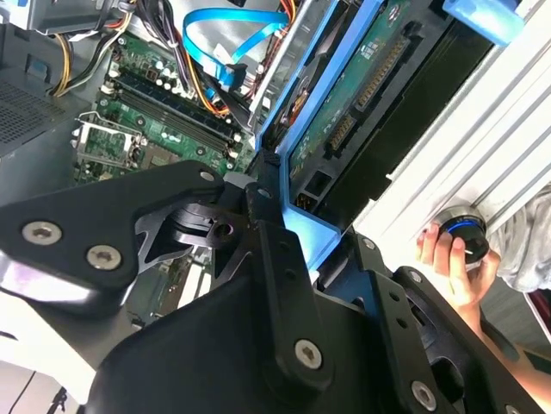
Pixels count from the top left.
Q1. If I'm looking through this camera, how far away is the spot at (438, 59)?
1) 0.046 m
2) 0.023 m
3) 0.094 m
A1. 3

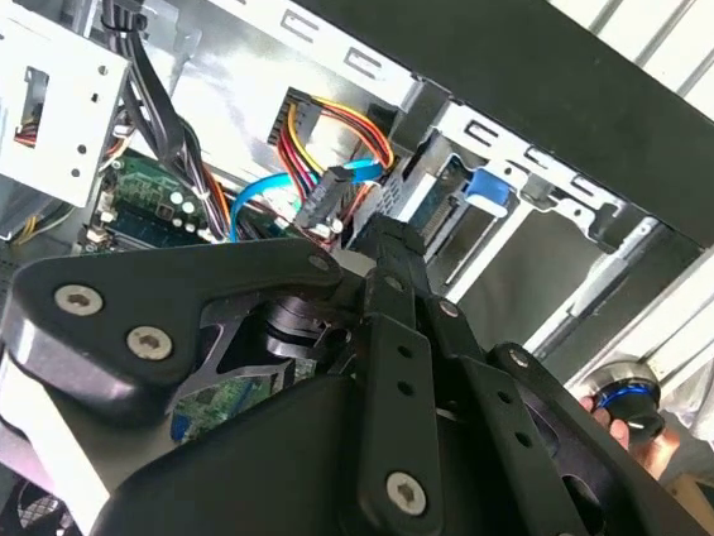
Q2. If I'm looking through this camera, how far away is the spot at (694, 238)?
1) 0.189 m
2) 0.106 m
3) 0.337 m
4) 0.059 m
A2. 1

